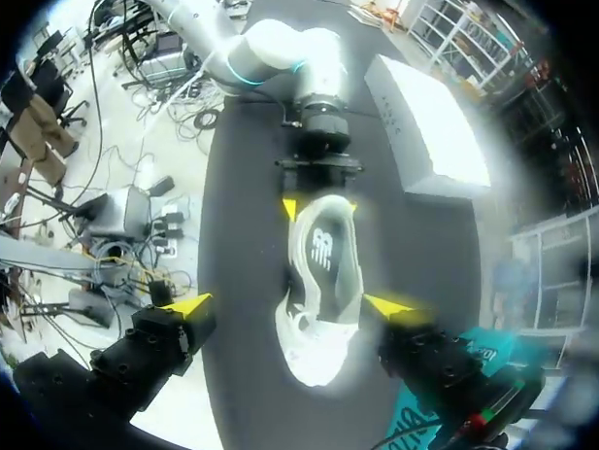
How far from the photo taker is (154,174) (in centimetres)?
102.6

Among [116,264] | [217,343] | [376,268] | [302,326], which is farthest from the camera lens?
[116,264]

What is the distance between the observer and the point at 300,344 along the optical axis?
243 mm

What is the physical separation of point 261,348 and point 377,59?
71.4 centimetres

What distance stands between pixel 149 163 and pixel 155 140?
0.191m

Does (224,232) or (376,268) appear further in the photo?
(376,268)

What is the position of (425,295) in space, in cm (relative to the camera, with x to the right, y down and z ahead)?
(27.3, 15.2, 36.2)

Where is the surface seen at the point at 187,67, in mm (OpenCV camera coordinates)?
(-860, -1243, 1075)

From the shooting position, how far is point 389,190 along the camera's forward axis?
0.395 meters

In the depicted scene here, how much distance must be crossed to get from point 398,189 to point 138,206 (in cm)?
105.2

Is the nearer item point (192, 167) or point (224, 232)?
point (224, 232)

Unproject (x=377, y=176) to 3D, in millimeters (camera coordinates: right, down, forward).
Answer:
(162, -100, 397)

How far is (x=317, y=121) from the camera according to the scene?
24.0 centimetres

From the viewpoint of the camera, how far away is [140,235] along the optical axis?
0.791 metres

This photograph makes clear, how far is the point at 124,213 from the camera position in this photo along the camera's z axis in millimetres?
660

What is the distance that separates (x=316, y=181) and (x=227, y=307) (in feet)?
0.842

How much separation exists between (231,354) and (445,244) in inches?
19.81

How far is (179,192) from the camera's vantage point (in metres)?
1.010

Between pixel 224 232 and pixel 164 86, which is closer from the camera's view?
pixel 224 232

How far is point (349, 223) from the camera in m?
0.265

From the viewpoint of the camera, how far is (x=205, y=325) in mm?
88

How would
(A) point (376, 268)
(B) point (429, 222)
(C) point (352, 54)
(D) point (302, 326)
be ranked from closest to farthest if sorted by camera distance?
1. (D) point (302, 326)
2. (A) point (376, 268)
3. (B) point (429, 222)
4. (C) point (352, 54)

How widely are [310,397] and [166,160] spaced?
137.1 cm
